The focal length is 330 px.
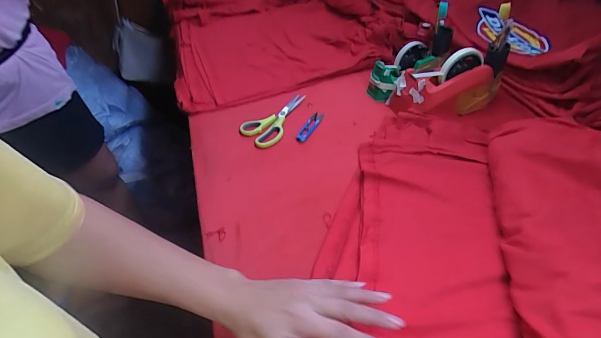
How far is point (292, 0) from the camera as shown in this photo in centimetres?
120.3

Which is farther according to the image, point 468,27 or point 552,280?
point 468,27

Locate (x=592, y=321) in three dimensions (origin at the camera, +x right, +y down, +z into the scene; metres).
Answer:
(0.269, 0.141, 0.307)

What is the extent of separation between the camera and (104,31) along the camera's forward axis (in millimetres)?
1264

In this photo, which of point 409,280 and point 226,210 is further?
point 226,210

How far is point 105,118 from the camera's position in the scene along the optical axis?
1202mm

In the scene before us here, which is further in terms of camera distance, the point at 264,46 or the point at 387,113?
the point at 264,46

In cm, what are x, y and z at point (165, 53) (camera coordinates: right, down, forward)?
(-50.8, -43.6, 125.3)

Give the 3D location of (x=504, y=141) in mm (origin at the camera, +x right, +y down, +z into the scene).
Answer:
(315, -42, 513)

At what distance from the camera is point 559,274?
342mm

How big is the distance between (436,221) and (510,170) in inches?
5.00

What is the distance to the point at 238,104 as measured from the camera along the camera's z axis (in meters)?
0.707

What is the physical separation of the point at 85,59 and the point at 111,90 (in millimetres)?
142

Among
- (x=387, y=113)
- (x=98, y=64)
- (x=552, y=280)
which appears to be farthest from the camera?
(x=98, y=64)

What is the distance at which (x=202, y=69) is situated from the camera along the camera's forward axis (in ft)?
2.738

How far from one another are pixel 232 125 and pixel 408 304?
46.3 centimetres

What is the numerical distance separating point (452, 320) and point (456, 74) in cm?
46.6

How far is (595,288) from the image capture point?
1.041 feet

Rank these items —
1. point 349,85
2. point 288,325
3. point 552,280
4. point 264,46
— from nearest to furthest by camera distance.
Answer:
point 288,325 < point 552,280 < point 349,85 < point 264,46

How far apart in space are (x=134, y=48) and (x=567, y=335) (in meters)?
1.453

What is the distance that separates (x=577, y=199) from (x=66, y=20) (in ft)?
5.154

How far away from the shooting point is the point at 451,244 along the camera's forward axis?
441 millimetres

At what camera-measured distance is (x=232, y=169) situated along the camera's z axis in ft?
1.869
